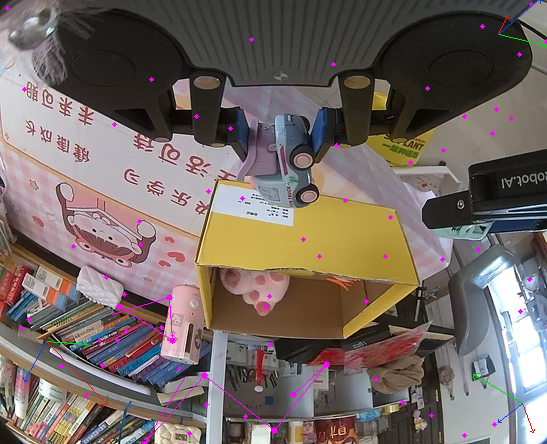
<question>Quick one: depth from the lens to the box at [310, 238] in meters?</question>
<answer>Around 0.26 metres.</answer>
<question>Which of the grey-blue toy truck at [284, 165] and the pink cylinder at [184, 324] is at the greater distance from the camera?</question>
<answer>The pink cylinder.</answer>
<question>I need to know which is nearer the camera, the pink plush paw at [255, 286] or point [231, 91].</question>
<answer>Point [231, 91].</answer>
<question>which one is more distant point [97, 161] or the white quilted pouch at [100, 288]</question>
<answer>The white quilted pouch at [100, 288].</answer>
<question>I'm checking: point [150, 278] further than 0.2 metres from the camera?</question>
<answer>Yes.</answer>
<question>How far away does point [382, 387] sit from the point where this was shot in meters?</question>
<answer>Around 0.95 metres.</answer>
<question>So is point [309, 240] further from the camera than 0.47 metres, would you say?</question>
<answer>No.</answer>
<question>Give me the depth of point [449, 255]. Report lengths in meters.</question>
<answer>Around 0.46 metres.</answer>
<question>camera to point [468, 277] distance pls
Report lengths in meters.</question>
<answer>Around 1.15 metres.</answer>
